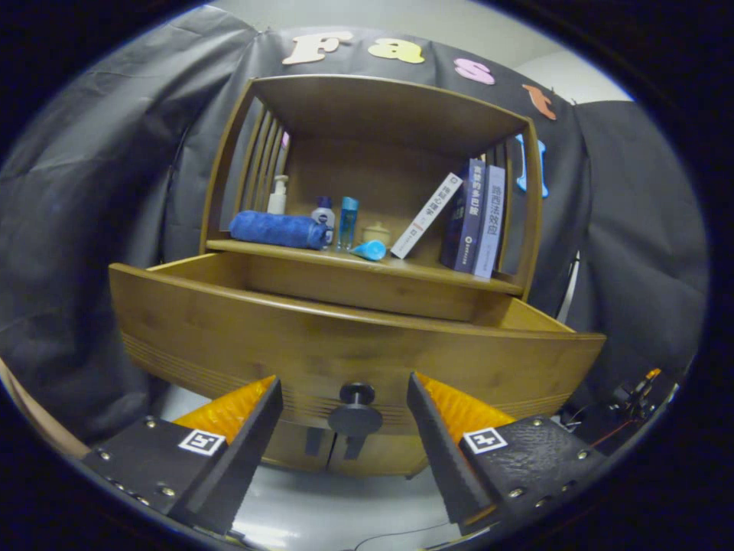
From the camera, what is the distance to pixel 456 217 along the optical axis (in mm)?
516

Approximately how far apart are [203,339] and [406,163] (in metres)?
0.690

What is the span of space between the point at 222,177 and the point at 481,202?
1.532 ft

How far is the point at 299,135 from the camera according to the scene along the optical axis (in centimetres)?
60.1

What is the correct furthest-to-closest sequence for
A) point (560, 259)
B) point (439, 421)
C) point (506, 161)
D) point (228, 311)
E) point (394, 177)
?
1. point (560, 259)
2. point (394, 177)
3. point (506, 161)
4. point (228, 311)
5. point (439, 421)

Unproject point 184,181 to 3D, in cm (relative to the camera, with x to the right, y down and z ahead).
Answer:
(-54.5, -33.9, 56.3)

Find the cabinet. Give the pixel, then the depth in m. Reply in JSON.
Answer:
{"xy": [381, 153], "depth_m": 0.639}

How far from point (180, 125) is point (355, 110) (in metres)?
0.569

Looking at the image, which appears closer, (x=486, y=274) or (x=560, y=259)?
(x=486, y=274)

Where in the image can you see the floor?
[344, 513]

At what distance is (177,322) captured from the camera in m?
0.148

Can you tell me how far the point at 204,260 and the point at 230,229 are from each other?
0.360ft

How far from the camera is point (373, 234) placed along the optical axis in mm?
578

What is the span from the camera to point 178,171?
54.7cm

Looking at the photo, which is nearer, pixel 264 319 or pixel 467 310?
pixel 264 319

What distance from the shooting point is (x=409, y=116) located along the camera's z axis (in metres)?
0.451

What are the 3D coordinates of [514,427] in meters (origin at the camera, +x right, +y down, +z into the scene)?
(0.060, 0.067, 0.068)

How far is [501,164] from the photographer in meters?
0.460

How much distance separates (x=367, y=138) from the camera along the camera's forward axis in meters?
0.600
